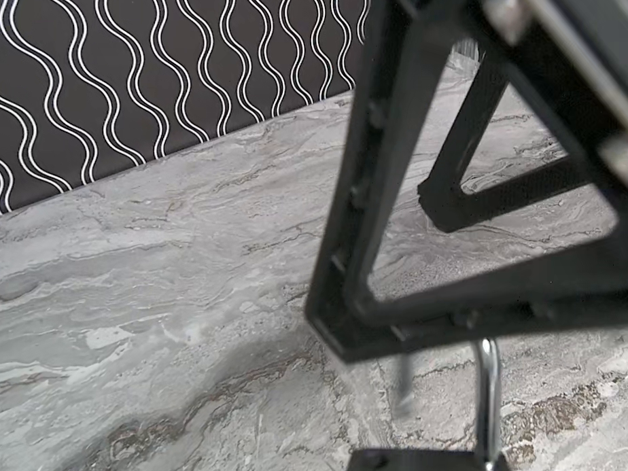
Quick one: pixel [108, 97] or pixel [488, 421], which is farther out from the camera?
pixel [108, 97]
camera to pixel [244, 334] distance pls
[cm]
40.3 centimeters
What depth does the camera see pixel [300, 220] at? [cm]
50.2 centimeters
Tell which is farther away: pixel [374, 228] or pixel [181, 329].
pixel [181, 329]
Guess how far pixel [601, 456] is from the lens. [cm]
27.0 centimeters
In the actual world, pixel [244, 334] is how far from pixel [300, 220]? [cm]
14.1 centimeters
